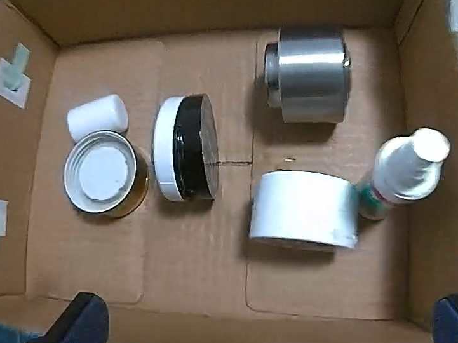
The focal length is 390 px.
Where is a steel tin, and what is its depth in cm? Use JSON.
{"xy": [310, 74], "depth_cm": 23.9}
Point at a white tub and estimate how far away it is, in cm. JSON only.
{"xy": [304, 208], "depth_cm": 22.4}
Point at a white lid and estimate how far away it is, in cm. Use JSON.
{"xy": [104, 173], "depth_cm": 28.3}
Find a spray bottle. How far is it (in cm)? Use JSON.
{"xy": [406, 160], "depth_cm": 17.0}
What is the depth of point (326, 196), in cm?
22.6
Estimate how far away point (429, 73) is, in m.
0.238
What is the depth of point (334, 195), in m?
0.227
